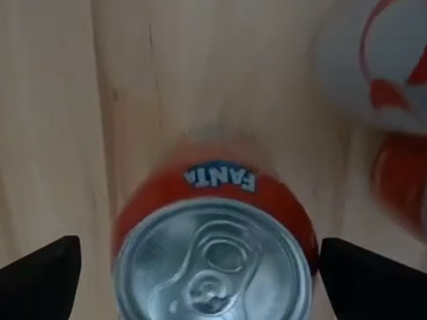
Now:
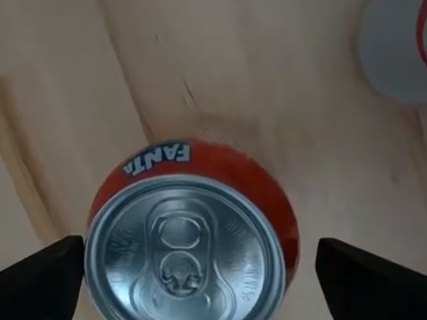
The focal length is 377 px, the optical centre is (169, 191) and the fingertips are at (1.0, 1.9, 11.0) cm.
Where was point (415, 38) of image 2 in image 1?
[359, 45]
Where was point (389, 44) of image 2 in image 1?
[339, 49]
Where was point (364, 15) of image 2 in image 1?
[330, 22]
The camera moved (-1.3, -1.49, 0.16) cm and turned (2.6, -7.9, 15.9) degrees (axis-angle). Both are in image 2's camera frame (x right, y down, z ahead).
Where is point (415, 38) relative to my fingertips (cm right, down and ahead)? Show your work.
In image 1: (359, 45)
Lens distortion: small
With the camera's turn undone = (359, 45) rotated by (-2.6, 7.9, -15.9) degrees = (375, -2)
Disparity in x = 375 − 415 = -40 px
Pixels from centre = 375 − 169 = 206 px
Depth = (focal length × move right − pixels from centre × move ahead) ÷ disparity = (377 × (-1.3) − 206 × 0.16) ÷ (-40) = (-490.1 − 32.96) ÷ (-40) = -523.06 ÷ (-40) = 13.1 cm
Right of the camera ≈ 8.7 cm
Down from the camera ≈ -5.4 cm
From the fingertips = (right, down, depth) − fingertips = (8.7, -5.4, 13.1) − (1.0, 1.9, 11.0) = (7.7, -7.3, 2.1) cm
Between the fingers? no
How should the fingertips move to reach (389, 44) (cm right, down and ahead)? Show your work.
In image 1: (339, 49)
Lens distortion: small
With the camera's turn undone = (339, 49) rotated by (-2.6, 7.9, -15.9) degrees = (354, 9)
Disparity in x = 354 − 389 = -35 px
Pixels from centre = 354 − 169 = 185 px
Depth = (focal length × move right − pixels from centre × move ahead) ÷ disparity = (377 × (-1.3) − 185 × 0.16) ÷ (-35) = (-490.1 − 29.6) ÷ (-35) = -519.7 ÷ (-35) = 14.8 cm
Right of the camera = (x − centre x) × depth ÷ focal length = (389 − 169) × 14.8 ÷ 377 = 8.6 cm
Down from the camera = (y − centre y) × depth ÷ focal length = (44 − 191) × 14.8 ÷ 377 = -5.8 cm
From the fingertips = (right, down, depth) − fingertips = (8.6, -5.8, 14.8) − (1.0, 1.9, 11.0) = (7.6, -7.7, 3.8) cm
Between the fingers? no
